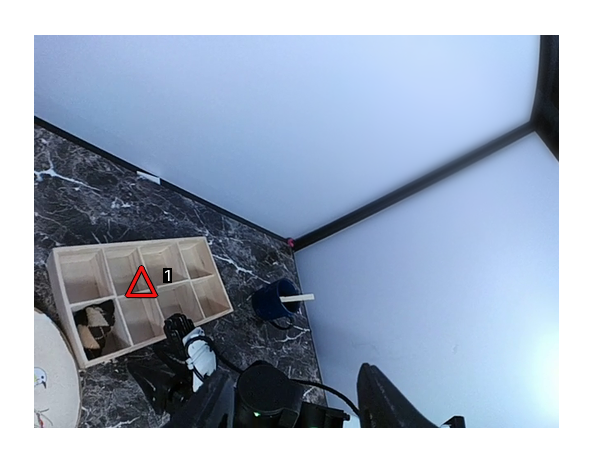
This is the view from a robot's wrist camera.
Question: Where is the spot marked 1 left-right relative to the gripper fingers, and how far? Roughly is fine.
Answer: 248 millimeters to the left

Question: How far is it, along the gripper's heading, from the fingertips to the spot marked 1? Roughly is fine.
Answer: 288 millimeters

